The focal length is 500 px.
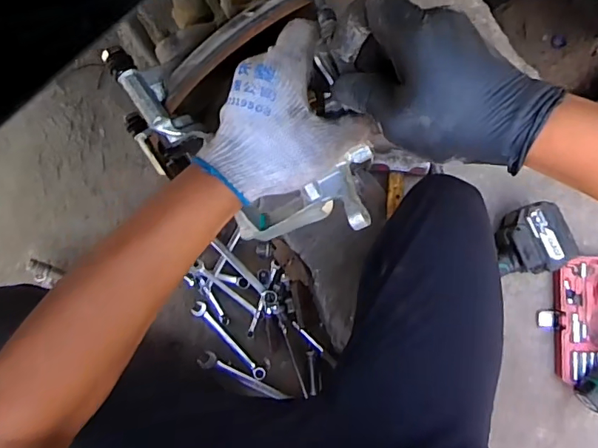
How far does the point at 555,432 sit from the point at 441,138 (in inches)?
37.99

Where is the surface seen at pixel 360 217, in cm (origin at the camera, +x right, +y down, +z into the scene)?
(5.2, -0.5, 42.7)

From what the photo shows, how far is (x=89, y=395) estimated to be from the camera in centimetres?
37.5

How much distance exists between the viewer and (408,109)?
13.08 inches

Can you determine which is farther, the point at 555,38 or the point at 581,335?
the point at 555,38

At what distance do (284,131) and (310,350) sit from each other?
73.8 centimetres

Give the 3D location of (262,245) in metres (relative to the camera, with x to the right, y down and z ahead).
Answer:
(-0.077, 0.044, 1.048)

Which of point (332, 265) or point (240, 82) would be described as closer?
point (240, 82)

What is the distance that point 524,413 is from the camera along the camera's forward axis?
105.2 centimetres

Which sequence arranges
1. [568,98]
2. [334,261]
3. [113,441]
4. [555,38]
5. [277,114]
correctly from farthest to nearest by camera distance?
[555,38] → [334,261] → [113,441] → [277,114] → [568,98]

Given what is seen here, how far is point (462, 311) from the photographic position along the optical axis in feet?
2.409

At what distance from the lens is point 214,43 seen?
1.377 ft

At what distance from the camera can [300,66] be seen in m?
0.384

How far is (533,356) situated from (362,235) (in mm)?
440

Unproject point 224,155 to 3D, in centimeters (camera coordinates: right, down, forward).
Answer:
(-6.0, -5.5, 40.2)

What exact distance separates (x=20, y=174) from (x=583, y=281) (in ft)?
3.906

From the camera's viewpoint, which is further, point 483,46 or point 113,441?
point 113,441

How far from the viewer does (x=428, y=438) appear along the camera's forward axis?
0.659 metres

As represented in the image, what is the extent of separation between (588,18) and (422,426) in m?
1.512

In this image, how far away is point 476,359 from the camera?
2.386 feet

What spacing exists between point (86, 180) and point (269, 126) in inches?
30.97

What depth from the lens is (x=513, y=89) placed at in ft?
1.058

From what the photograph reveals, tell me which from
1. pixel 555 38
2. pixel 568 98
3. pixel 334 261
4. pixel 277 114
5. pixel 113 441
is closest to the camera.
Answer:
pixel 568 98
